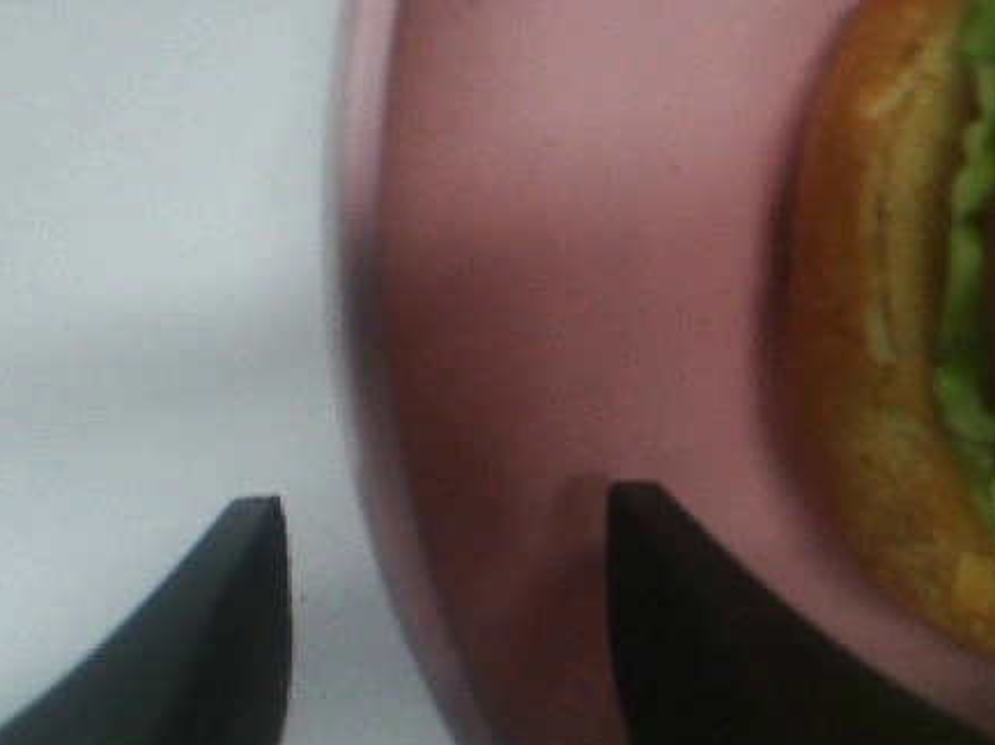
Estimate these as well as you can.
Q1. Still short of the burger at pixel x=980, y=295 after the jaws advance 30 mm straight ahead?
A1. no

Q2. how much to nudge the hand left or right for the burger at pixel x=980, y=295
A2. right: 5.7 cm

